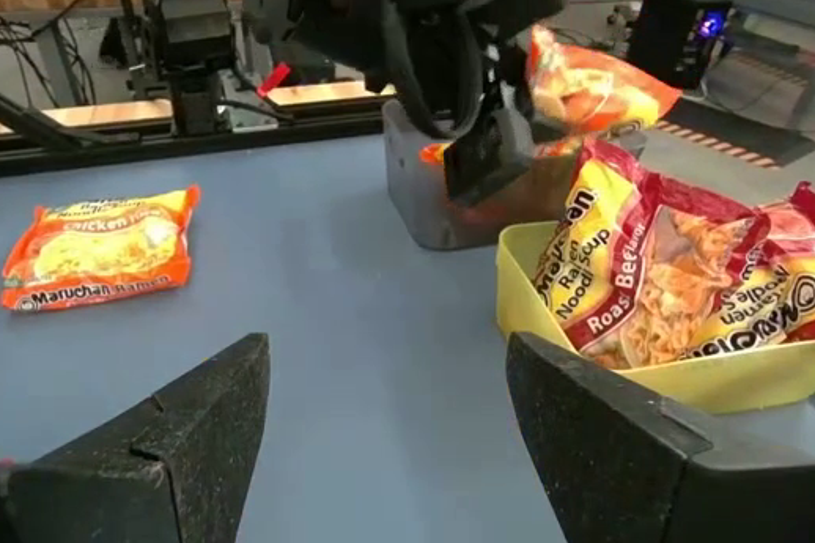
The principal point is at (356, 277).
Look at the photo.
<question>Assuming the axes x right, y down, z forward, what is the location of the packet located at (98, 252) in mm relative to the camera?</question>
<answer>(-186, -15, 371)</answer>
